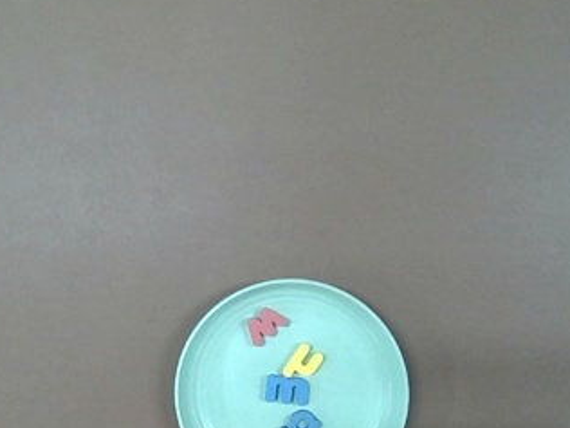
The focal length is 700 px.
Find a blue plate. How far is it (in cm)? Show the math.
Pixel: (293, 423)
Endpoints: (175, 394), (408, 394)
Apparent span = 408 - 175 = 233 px
Real span ≈ 20.0 cm
Depth = focal length · real span / apparent span = 700 · 20.0 / 233 = 60.1 cm
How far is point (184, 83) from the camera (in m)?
0.61
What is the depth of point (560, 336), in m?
0.60
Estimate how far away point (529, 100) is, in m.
0.59
